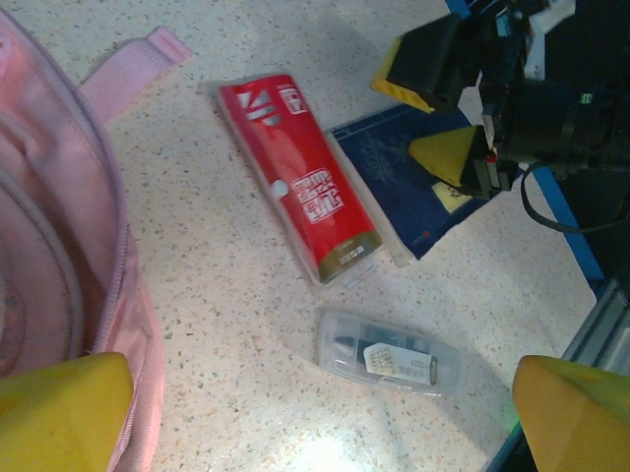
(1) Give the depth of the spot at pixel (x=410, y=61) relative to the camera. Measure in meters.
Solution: 0.246 meters.
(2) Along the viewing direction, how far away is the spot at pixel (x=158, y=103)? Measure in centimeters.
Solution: Looks like 25.7 centimeters.
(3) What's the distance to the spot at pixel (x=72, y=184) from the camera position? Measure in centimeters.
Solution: The spot at pixel (x=72, y=184) sits about 16.2 centimeters away.
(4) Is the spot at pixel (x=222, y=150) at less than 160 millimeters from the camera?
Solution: nope
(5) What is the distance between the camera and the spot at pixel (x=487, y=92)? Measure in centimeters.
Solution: The spot at pixel (x=487, y=92) sits about 24.3 centimeters away.
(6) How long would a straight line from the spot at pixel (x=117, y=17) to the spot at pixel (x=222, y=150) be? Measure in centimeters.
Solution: 11.3 centimeters
